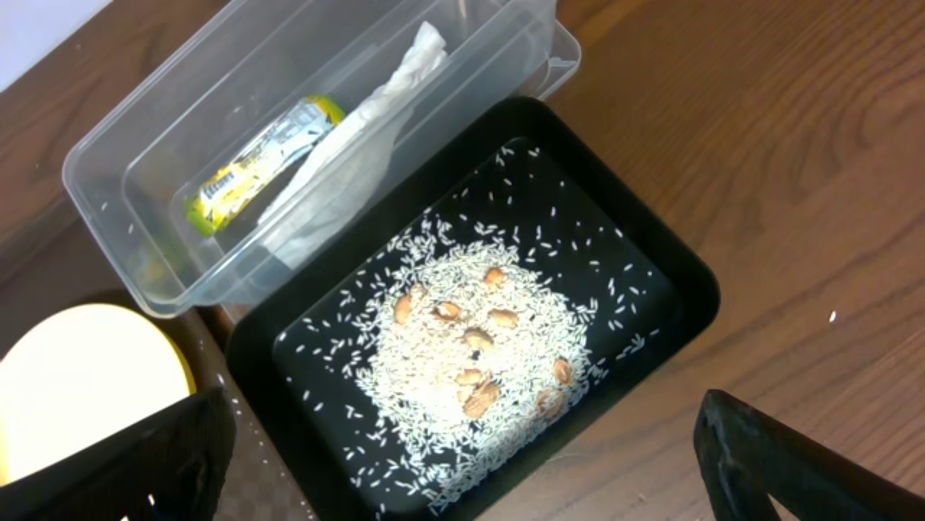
For the next grasp on the black tray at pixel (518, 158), shift left or shift right?
Right
If the gripper moves 0.4 m in the direction it points, is it still short of the black tray, or not?
No
